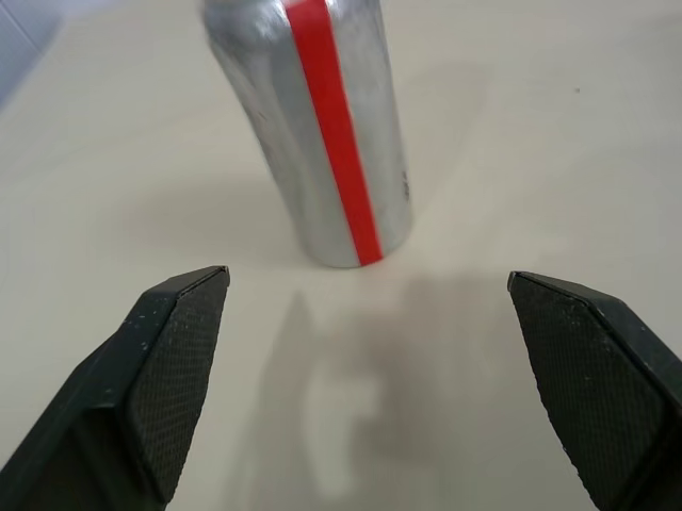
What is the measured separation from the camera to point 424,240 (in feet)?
0.585

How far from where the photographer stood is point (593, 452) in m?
0.070

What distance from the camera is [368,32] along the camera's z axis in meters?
0.113

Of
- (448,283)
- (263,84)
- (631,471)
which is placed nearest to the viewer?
(631,471)

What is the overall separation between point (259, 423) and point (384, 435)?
0.043m

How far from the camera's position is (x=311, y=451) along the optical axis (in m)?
0.134

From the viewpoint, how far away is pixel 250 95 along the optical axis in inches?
4.71

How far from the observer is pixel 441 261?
6.64 inches

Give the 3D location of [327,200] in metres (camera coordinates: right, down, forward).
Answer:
(-0.005, -0.019, 0.144)

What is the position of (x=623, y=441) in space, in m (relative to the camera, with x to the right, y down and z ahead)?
(0.044, 0.029, 0.064)

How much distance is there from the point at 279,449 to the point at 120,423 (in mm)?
88

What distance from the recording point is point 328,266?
7.11 inches

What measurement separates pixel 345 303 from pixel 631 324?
110mm

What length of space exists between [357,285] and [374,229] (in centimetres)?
2.9

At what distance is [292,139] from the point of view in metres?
0.127

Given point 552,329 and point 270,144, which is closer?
point 552,329

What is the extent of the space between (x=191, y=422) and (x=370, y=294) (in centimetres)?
10.1

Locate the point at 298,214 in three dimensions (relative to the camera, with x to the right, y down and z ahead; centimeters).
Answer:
(-1.6, -1.6, 15.5)

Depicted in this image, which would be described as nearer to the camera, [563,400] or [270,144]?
[563,400]

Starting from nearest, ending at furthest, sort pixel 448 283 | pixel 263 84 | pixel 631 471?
1. pixel 631 471
2. pixel 263 84
3. pixel 448 283

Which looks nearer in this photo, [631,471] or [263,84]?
[631,471]

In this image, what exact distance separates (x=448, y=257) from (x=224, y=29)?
11.3 cm

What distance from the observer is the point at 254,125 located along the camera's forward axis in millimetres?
132
